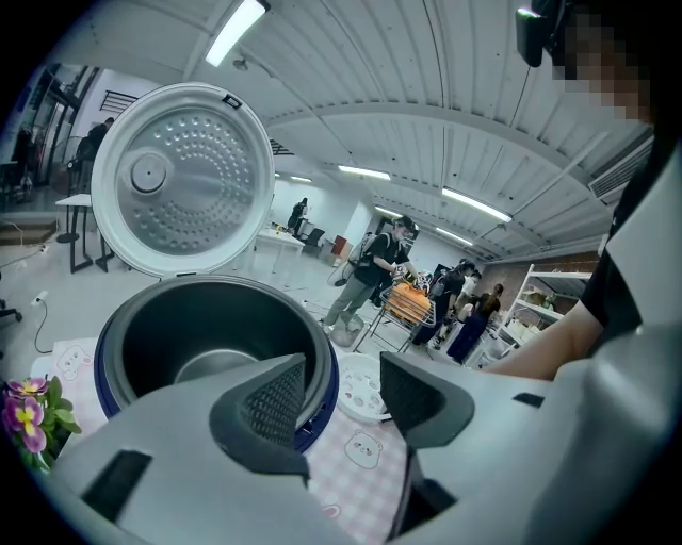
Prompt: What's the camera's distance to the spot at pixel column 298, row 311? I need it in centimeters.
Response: 24.9 centimeters

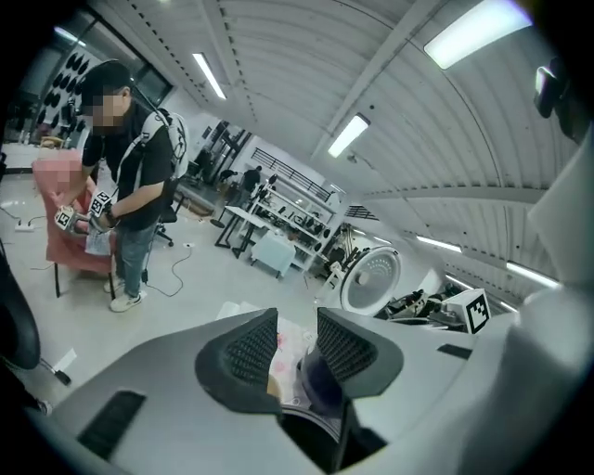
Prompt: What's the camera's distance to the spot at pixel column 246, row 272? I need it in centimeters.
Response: 218.7 centimeters

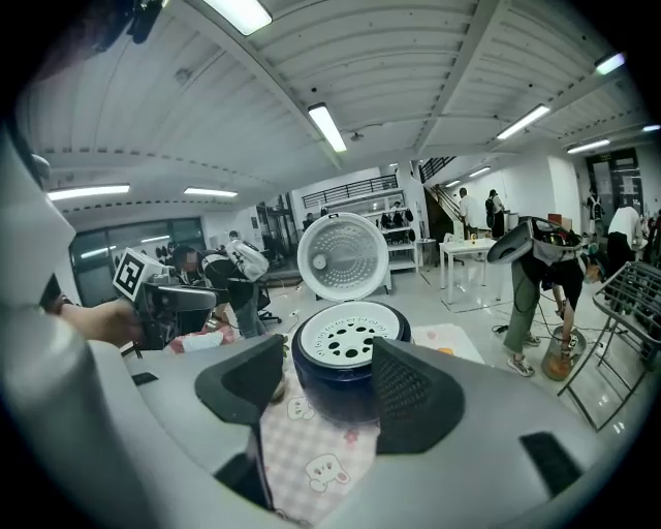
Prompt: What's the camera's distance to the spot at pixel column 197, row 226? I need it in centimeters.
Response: 363.9 centimeters

